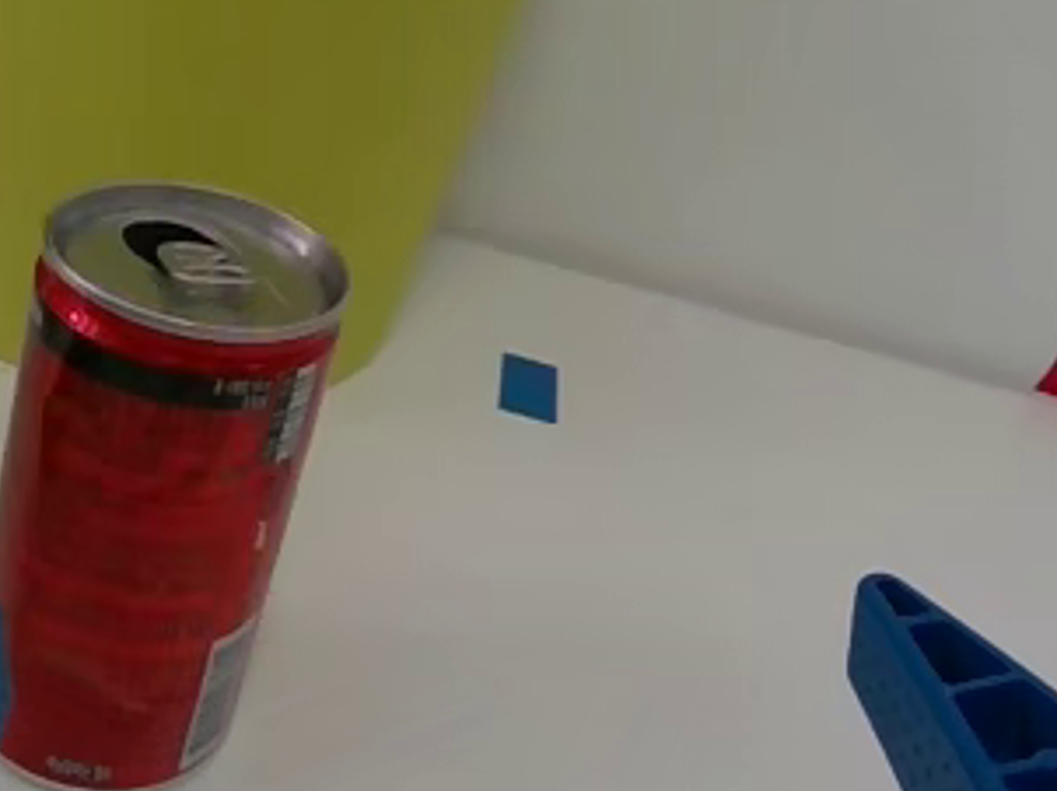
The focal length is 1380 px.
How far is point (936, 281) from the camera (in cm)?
54.1
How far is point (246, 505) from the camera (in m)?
0.232
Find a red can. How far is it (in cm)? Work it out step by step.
Position in the image: (152, 491)
Edge pixels: (3, 464), (288, 521)
Size in pixels = sqrt((288 - 3)^2 + (521 - 464)^2) = 291 px
Real size: about 5.0 cm
Distance from the camera = focal length * real size / size in pixels = 1380 * 5.0 / 291 = 23.7 cm
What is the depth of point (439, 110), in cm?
37.8
